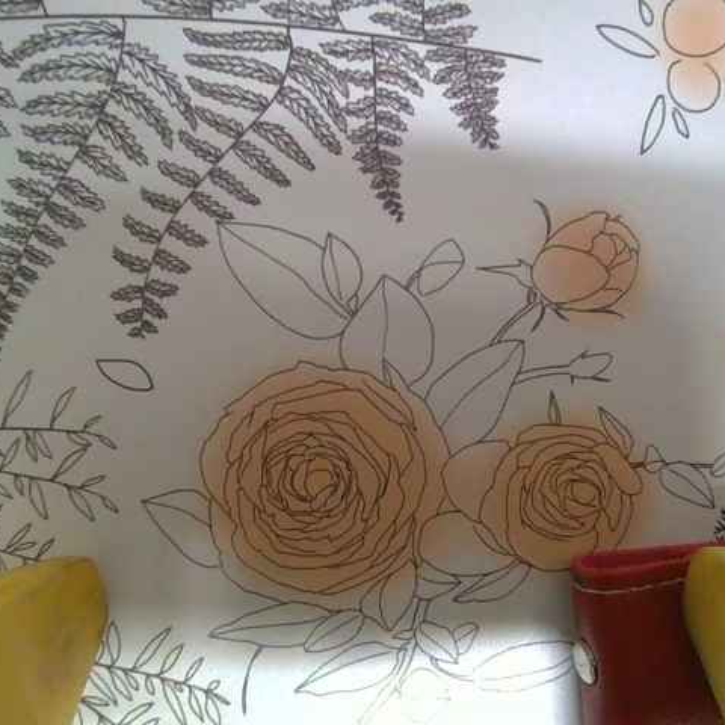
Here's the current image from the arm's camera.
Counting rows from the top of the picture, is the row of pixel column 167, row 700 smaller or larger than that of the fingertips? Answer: larger
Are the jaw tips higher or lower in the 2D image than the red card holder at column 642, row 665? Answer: higher
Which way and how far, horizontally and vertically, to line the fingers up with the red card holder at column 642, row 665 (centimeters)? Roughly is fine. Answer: right by 4 cm / down by 1 cm
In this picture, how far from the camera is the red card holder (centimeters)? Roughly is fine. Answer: approx. 9 cm
